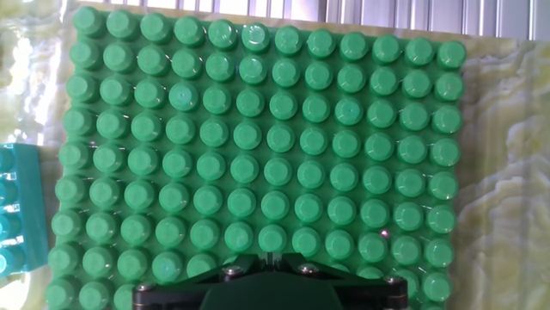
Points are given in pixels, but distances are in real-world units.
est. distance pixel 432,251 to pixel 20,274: 42.6 cm
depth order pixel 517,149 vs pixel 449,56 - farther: pixel 517,149
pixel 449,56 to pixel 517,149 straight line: 15.2 cm
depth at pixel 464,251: 43.3 cm
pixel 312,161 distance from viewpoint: 36.9 cm
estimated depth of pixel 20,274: 41.5 cm
